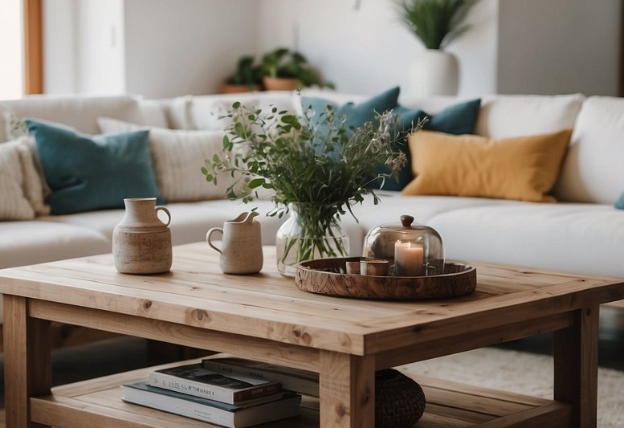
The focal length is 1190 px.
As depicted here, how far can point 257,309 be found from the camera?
2.41 metres

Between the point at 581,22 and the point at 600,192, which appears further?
the point at 581,22

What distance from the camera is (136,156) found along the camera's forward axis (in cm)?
439

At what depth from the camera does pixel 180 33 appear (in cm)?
637

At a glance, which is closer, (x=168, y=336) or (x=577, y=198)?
(x=168, y=336)

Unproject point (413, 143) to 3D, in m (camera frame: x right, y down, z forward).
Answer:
(0.40, -0.28, 4.75)

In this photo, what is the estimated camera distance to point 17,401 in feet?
9.26

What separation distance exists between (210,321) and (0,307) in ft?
4.07

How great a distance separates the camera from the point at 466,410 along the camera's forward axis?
275cm

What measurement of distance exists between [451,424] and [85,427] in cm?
84

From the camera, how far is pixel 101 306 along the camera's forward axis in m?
2.59

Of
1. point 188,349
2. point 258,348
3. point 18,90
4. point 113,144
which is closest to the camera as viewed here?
point 258,348

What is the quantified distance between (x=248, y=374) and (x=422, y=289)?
0.49 m

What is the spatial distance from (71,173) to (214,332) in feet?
6.25

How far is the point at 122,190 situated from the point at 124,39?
197 centimetres

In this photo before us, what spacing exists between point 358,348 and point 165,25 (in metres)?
4.39

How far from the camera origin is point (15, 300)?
280 centimetres

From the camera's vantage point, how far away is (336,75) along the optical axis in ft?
21.6

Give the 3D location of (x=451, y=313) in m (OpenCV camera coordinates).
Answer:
(0.28, 0.20, 2.36)

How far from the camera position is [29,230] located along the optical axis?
3.75 metres

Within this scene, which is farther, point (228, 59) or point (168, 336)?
point (228, 59)

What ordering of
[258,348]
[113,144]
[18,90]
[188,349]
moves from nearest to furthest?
[258,348] < [188,349] < [113,144] < [18,90]

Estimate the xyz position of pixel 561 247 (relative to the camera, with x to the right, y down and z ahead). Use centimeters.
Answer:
(80, 11, 385)
